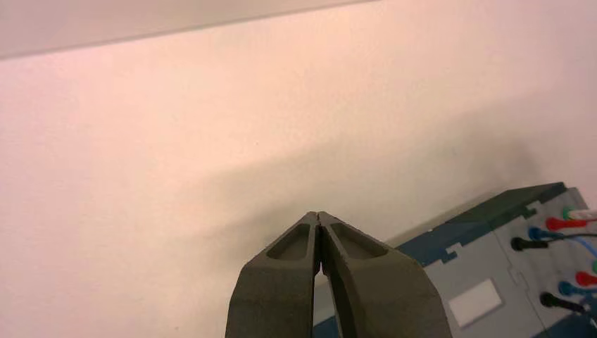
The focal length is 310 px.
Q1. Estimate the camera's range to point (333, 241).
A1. That's 10.7 cm.

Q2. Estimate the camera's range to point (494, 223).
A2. That's 29.1 cm.

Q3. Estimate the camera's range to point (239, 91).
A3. That's 37.4 cm.

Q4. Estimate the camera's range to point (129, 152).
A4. That's 34.5 cm.

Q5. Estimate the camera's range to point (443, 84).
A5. That's 40.9 cm.

